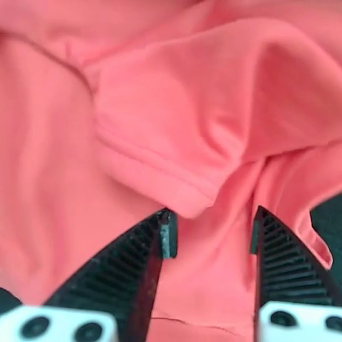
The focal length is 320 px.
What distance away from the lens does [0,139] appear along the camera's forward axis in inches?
6.48

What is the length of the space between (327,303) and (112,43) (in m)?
0.134

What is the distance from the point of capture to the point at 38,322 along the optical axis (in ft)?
0.247

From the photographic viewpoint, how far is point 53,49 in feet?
0.500

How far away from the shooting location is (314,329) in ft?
0.234

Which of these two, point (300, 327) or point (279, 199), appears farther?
point (279, 199)

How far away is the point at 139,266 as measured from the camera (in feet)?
0.329

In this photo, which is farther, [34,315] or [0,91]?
[0,91]

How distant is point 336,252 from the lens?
0.640 feet

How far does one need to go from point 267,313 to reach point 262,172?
0.324 ft

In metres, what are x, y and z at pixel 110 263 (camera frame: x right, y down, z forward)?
(-0.018, 0.028, 0.099)

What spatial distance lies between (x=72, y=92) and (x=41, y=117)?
0.019 meters

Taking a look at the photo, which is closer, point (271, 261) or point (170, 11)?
point (271, 261)

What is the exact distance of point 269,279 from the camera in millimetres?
91

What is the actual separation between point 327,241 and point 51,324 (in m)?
0.170

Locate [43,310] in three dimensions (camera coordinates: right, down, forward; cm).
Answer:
(-3.0, 3.3, 7.9)

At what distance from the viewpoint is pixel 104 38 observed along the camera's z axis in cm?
15.0
